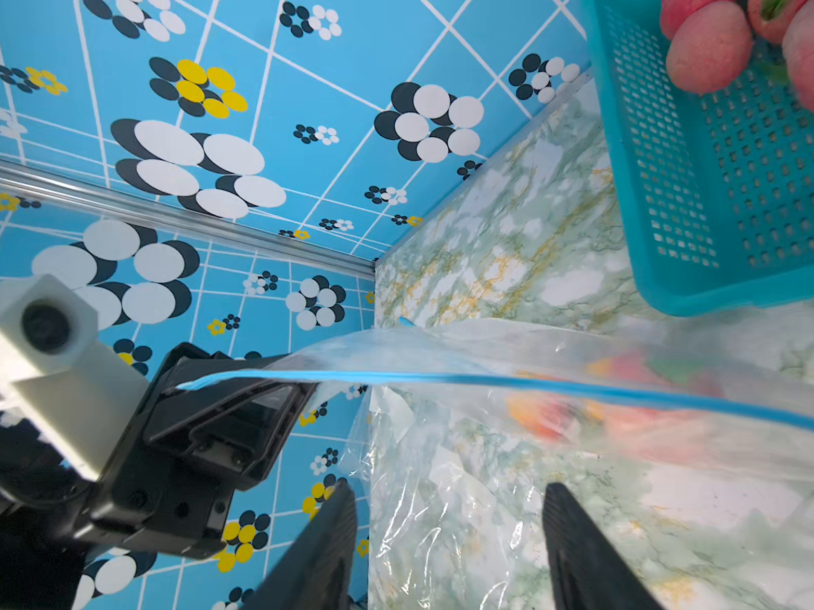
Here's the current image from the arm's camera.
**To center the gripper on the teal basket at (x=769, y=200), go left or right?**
right

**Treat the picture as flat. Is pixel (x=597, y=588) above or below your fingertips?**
below

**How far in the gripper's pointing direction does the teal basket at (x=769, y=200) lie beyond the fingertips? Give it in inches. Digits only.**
9.1

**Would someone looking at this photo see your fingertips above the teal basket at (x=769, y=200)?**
no

